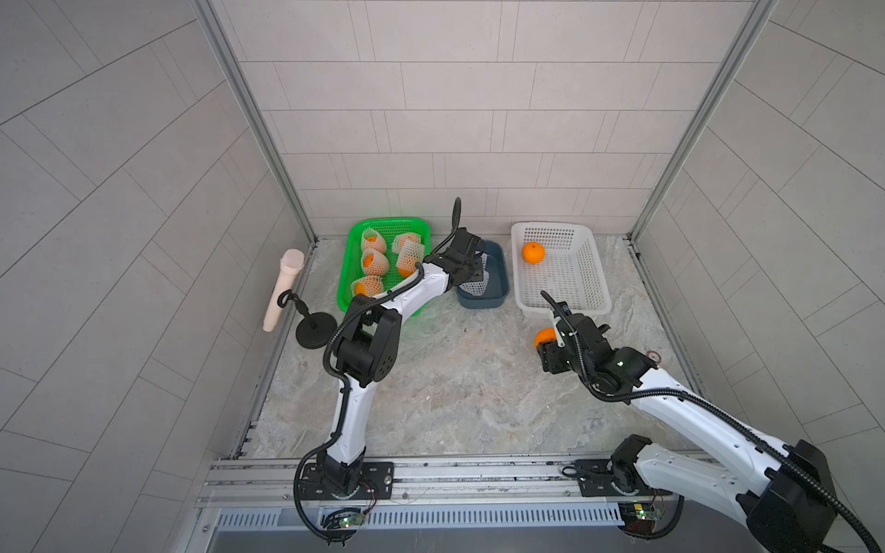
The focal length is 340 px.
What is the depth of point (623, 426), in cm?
82.2
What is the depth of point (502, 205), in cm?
117.8
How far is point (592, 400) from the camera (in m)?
0.861
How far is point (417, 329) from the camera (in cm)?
98.9
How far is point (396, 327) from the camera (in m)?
0.547
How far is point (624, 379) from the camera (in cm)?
54.3
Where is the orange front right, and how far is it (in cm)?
(533, 252), 112.2 cm
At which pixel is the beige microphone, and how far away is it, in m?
(292, 260), 0.763 m
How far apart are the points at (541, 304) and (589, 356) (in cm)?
44.0
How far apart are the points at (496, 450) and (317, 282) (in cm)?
72.2
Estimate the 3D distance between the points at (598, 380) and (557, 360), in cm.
15.5
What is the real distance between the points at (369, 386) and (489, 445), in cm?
38.3
